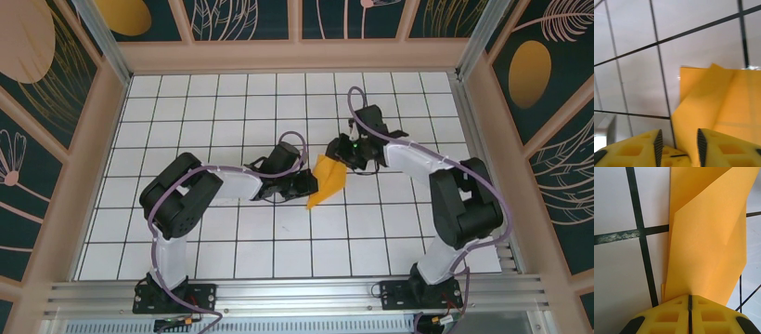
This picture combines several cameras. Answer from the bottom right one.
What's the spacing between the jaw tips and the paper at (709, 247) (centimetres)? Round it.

4

